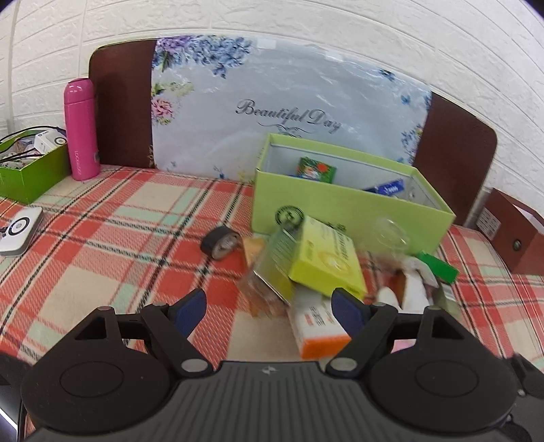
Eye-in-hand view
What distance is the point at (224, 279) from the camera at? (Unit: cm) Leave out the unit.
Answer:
26.4
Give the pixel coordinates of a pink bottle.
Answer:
(82, 129)
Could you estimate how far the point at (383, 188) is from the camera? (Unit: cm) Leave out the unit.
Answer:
31.1
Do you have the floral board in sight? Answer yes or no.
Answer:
Yes.
